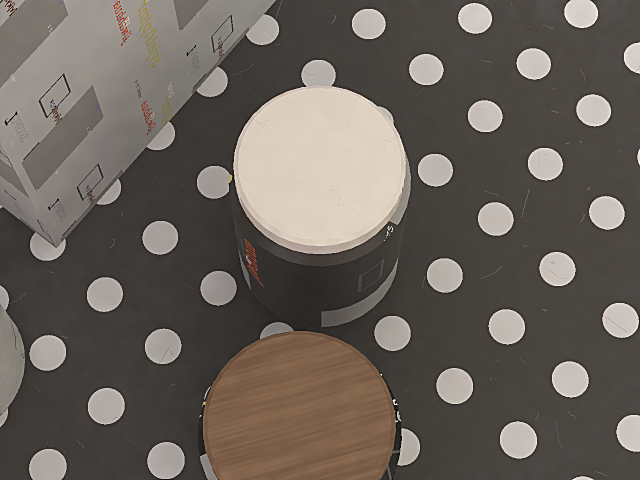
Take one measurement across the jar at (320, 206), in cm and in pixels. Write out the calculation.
Actual size ≈ 7.7 cm
Edges: (231, 206), (407, 206)
Size in pixels = 407 - 231 = 176 px
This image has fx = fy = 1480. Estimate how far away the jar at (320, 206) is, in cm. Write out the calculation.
Depth = focal length · actual size / size in pixels = 1480 · 7.7 / 176 = 64.8 cm
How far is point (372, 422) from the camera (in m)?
0.599
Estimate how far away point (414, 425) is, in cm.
72.2
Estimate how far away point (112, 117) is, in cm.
70.5
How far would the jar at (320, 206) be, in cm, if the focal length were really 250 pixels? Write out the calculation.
Depth = focal length · actual size / size in pixels = 250 · 7.7 / 176 = 10.9 cm
